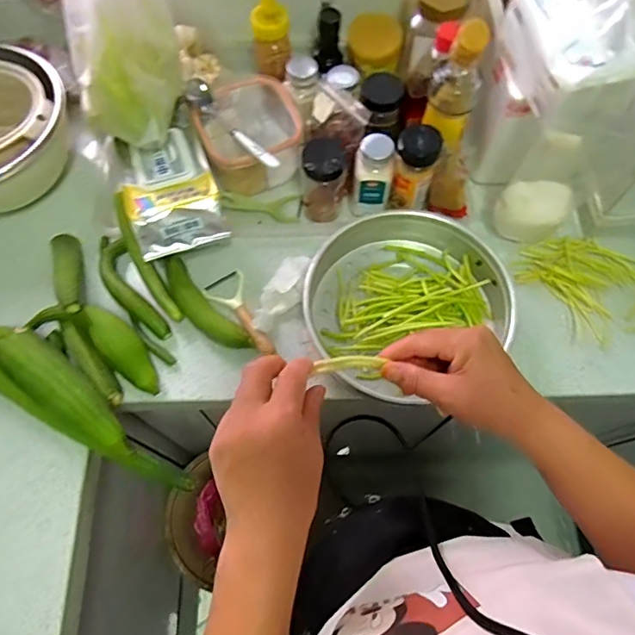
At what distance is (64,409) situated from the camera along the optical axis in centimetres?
54.8

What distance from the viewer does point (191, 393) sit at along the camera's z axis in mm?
616

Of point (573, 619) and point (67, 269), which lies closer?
point (573, 619)

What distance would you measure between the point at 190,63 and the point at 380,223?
0.383 metres

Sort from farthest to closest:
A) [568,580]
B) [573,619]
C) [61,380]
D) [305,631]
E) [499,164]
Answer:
[499,164] > [61,380] > [305,631] > [568,580] > [573,619]

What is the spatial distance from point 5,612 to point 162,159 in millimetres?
555

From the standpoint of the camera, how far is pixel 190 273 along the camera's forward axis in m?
0.685

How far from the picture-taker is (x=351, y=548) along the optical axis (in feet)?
1.498

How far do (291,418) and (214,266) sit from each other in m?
0.418

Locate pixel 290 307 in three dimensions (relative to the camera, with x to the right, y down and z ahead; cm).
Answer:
(-3.6, -1.3, 65.7)

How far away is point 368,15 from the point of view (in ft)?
2.478

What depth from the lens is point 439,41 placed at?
621 mm

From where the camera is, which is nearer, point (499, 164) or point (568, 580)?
point (568, 580)

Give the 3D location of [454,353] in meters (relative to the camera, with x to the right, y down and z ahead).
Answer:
(0.100, 0.027, 0.365)

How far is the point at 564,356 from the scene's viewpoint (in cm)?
64.5

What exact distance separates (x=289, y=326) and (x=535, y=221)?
36.6 cm

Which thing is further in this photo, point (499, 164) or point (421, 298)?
point (499, 164)

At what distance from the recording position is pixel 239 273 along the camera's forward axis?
0.680m

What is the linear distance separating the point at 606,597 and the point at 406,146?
0.511m

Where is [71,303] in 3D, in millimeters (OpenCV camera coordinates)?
(-298, -16, 599)

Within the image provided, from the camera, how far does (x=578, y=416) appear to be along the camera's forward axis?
644 millimetres

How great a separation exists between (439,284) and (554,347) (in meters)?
0.168

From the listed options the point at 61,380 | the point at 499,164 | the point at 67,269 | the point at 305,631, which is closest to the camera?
the point at 305,631
